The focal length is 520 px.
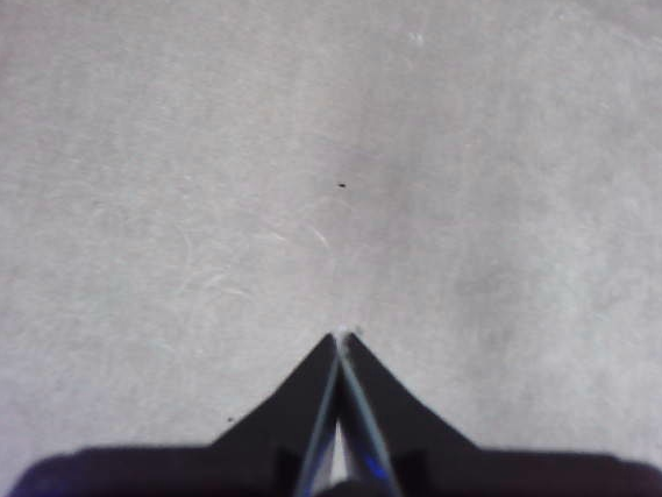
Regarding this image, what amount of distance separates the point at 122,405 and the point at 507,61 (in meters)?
0.42

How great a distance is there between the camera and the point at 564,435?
0.43 m

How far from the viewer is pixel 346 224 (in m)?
0.40

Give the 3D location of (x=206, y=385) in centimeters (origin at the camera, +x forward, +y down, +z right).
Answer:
(34.9, 9.1, -8.2)

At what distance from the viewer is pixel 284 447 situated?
0.260ft

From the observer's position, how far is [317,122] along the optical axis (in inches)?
16.04

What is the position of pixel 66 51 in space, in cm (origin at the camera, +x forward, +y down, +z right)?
(35.6, -13.2, -17.7)

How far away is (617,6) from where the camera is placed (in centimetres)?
53.7

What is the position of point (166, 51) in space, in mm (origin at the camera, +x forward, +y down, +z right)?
(378, -141, -117)

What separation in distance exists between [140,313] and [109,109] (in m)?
0.14

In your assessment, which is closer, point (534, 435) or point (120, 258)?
point (120, 258)

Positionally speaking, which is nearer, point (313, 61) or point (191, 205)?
point (191, 205)

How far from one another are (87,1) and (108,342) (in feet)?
0.77

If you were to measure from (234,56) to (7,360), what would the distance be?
25.4 centimetres

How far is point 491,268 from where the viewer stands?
0.44m

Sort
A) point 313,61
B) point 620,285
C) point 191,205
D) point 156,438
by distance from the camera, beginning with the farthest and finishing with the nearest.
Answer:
1. point 620,285
2. point 313,61
3. point 191,205
4. point 156,438

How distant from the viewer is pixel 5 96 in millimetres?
339

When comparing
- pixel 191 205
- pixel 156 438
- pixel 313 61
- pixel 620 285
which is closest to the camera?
pixel 156 438

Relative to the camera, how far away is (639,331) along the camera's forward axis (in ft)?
1.56

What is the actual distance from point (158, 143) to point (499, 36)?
1.053 feet

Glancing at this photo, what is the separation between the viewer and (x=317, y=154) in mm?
403

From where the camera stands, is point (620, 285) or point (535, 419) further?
point (620, 285)

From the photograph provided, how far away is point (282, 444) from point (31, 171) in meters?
0.32
